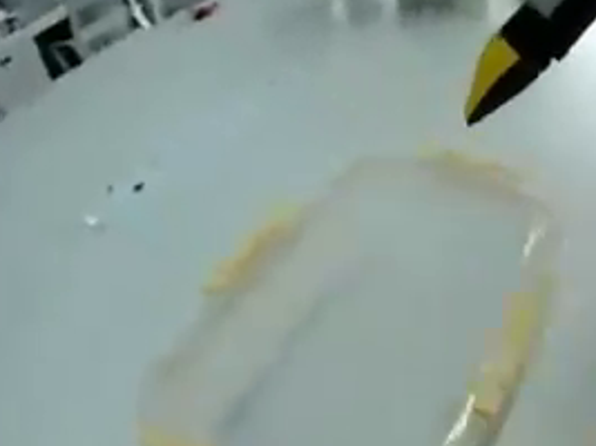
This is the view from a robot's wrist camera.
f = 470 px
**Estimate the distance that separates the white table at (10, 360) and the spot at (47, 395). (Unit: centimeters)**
Just about 5.8 centimeters.

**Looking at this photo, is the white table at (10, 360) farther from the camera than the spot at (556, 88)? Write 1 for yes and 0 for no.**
0

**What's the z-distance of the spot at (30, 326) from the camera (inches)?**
Around 11.5 inches.

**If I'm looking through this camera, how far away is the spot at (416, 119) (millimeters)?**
I'd say 390 millimeters.

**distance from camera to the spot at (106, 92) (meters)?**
0.655 meters or so.

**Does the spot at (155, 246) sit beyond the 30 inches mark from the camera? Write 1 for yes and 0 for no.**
0

